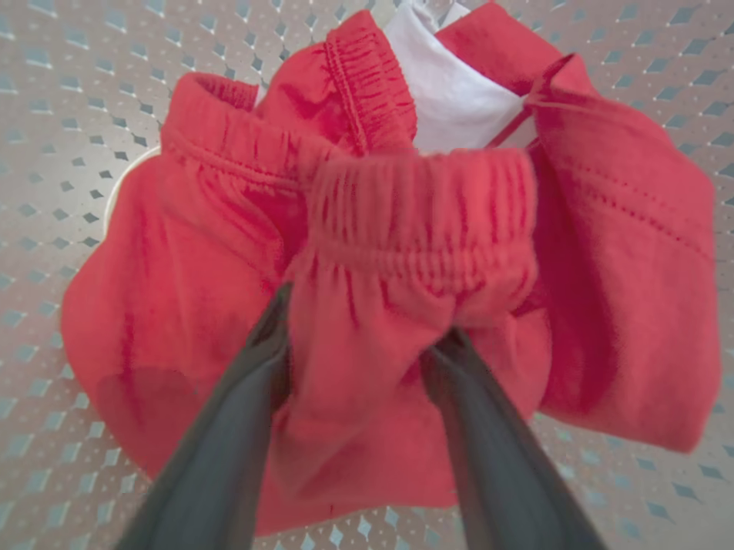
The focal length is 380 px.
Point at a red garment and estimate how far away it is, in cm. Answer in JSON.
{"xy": [586, 316], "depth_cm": 9.8}
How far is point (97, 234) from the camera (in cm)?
16.2
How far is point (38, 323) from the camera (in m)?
0.126
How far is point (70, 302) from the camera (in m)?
0.133
